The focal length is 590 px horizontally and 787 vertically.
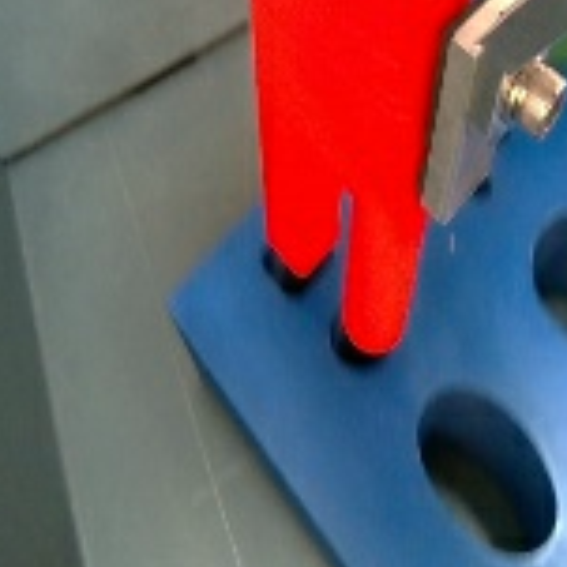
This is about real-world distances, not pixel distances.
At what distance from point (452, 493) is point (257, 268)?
98 millimetres

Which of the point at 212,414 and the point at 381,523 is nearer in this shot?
the point at 381,523

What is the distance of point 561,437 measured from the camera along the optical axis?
0.586 feet

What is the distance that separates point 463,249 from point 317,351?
0.06m

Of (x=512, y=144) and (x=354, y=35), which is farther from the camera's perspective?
(x=512, y=144)

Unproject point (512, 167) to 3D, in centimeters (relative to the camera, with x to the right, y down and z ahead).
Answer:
(8.8, -3.4, 21.9)

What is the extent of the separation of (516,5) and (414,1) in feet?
0.06

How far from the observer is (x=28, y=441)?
0.802 feet

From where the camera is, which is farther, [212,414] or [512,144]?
[212,414]

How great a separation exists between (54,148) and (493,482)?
0.26 metres

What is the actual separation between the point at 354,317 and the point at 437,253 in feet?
0.15

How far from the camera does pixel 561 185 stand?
0.21m

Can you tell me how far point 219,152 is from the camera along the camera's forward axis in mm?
309

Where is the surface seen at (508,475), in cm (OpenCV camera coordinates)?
(7.9, 5.0, 20.7)

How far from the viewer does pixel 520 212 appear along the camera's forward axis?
211 mm

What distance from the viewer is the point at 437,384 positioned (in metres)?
0.19

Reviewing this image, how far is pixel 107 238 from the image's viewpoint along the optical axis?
0.30 metres

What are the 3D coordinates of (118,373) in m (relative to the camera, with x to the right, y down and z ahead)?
(-0.072, 0.029, 0.268)

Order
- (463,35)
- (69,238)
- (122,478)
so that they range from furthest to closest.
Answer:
1. (69,238)
2. (122,478)
3. (463,35)

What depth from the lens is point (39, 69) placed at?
318 millimetres

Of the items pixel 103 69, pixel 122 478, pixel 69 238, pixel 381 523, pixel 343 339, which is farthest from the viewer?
pixel 103 69

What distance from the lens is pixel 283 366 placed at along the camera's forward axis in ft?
0.67

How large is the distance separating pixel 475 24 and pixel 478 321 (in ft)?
0.36
